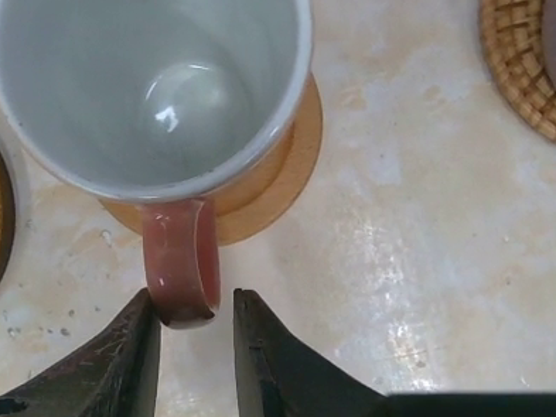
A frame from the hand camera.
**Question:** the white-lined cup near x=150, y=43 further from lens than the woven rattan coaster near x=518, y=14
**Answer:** No.

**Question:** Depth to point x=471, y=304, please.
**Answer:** About 20.4 centimetres.

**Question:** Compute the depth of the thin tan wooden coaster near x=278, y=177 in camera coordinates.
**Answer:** About 19.8 centimetres.

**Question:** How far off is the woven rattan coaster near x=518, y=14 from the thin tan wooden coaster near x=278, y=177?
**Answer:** About 10.1 centimetres.

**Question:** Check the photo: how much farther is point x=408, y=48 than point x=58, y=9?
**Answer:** About 8.7 centimetres.

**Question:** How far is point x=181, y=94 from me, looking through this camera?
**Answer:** About 18.5 centimetres.

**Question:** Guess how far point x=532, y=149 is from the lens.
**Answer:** About 20.8 centimetres.

